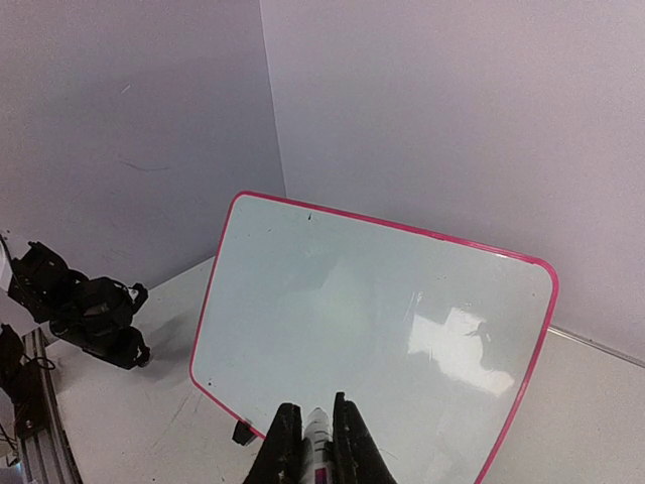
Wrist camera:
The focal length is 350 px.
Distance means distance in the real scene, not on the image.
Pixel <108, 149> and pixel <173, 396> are 0.51 m apart.
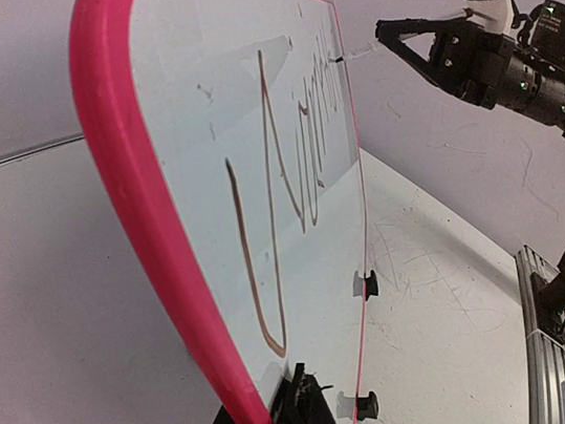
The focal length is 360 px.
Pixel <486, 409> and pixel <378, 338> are 0.17 m apart.
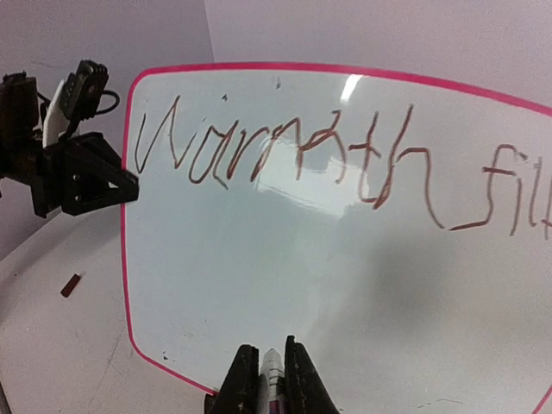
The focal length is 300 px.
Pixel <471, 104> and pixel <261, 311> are 0.21 m apart.
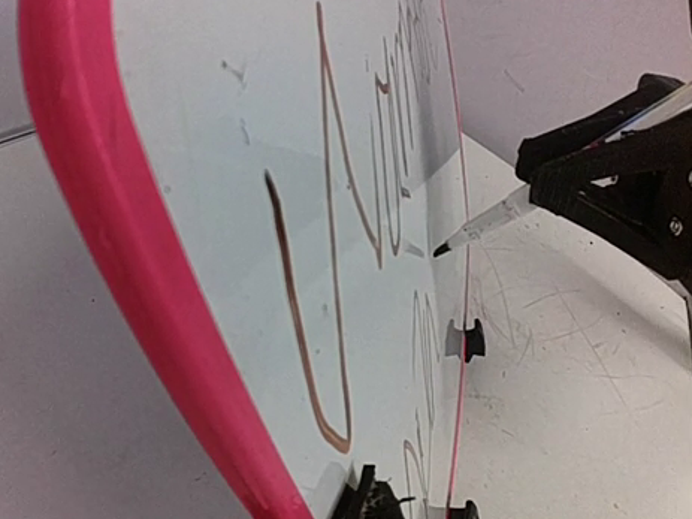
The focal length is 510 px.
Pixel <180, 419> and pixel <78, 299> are 0.11 m apart.
